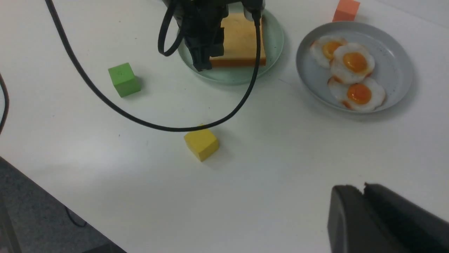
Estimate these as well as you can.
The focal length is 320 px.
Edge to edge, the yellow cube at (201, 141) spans forty millimetres.
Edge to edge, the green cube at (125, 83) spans thirty-six millimetres.
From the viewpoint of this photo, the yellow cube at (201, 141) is four hundred sixty millimetres away.
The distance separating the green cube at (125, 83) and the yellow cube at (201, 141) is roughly one hundred sixty-three millimetres.
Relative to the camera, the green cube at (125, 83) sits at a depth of five hundred eight millimetres.
